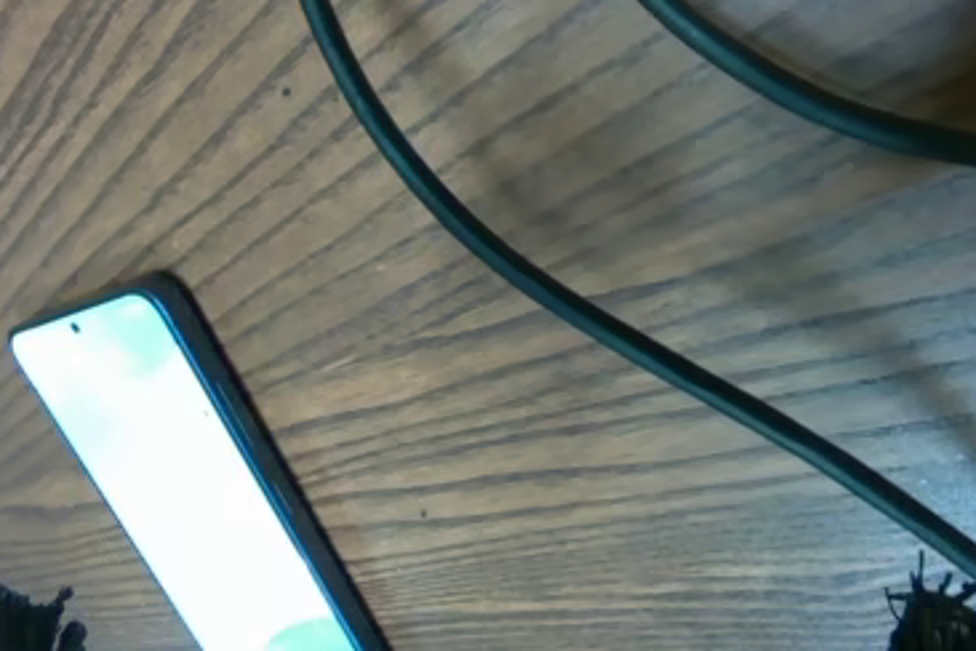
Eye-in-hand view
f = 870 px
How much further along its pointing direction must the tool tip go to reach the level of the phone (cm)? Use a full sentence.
Ignoring sideways offset, the phone is ahead of the fingertips along the gripper's pointing direction by 13 cm.
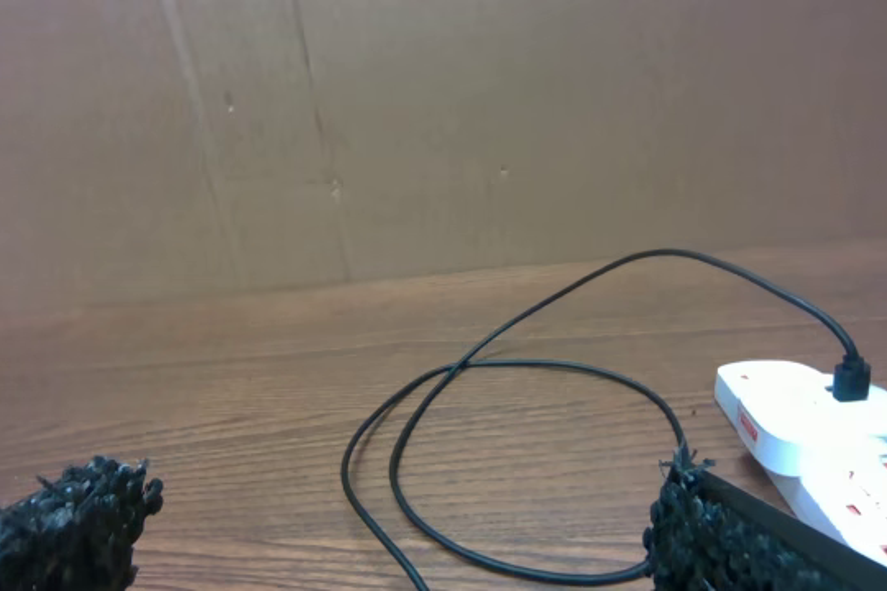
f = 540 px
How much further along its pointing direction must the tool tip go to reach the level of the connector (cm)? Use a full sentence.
Ignoring sideways offset, the connector is ahead of the fingertips along the gripper's pointing direction by 15 cm.
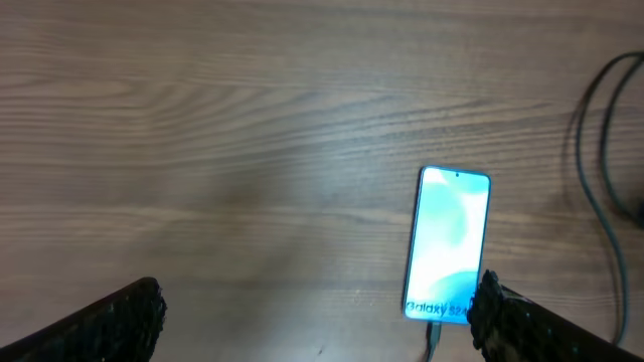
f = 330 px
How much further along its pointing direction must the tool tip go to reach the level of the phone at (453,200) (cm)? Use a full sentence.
Ignoring sideways offset, the phone is ahead of the fingertips along the gripper's pointing direction by 22 cm.
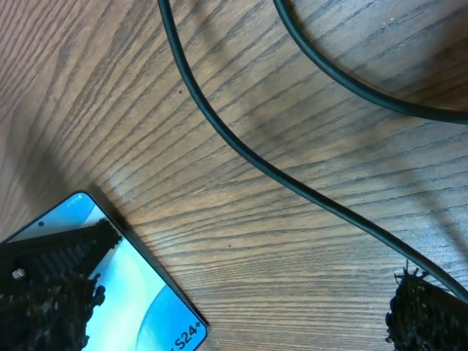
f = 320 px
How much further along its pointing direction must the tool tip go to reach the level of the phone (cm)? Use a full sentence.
Ignoring sideways offset, the phone is ahead of the fingertips along the gripper's pointing direction by 10 cm.
